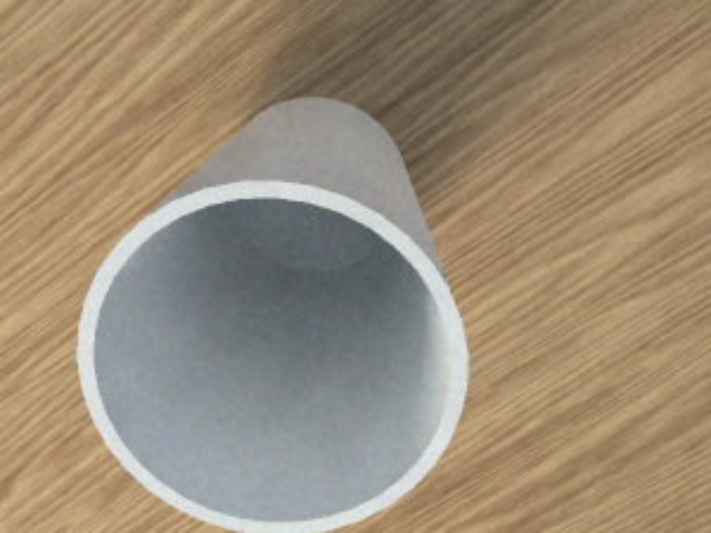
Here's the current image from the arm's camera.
1. Tell me the distance between the cup @ (278, 330) and the surface at (624, 95).
108 mm
2. Tell me the distance between the surface at (233, 129) and the surface at (615, 126).
100 mm
3. Work out how far the cup @ (278, 330) is from the camera's viewpoint.
297 mm
